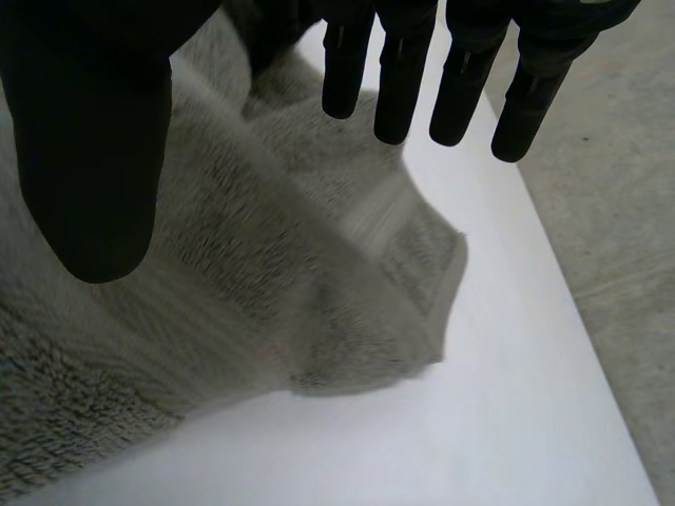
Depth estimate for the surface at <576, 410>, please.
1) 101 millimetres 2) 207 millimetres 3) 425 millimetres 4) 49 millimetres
3
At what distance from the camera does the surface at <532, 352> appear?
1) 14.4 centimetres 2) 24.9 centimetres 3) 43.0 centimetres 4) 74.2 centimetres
3
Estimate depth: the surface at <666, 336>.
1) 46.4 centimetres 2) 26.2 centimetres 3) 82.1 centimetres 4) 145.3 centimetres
1
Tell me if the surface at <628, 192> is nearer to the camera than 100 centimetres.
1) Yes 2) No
1
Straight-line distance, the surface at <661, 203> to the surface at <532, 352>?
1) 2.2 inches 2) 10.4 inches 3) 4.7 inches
2
